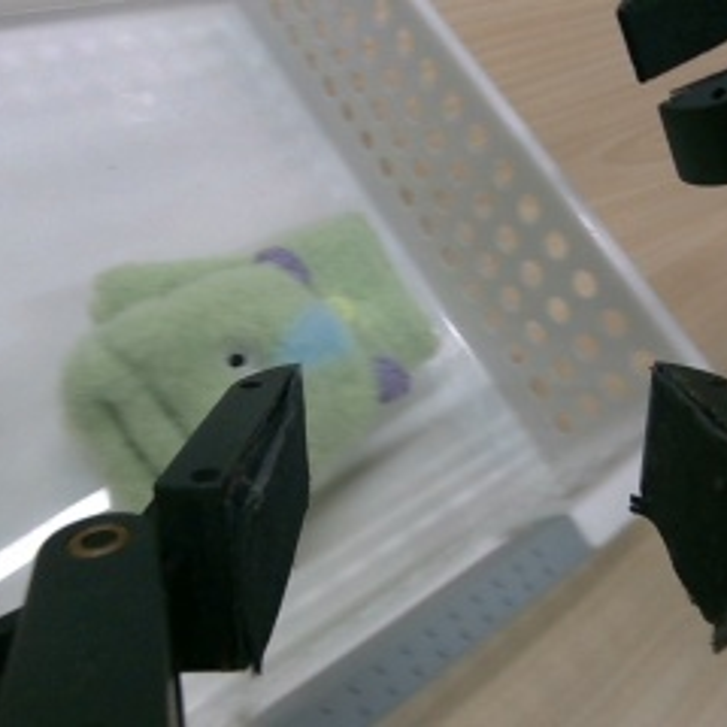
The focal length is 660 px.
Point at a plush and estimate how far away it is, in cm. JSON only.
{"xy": [210, 319], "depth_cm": 16.9}
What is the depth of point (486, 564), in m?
0.141
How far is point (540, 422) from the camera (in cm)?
24.5
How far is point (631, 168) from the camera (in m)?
0.340
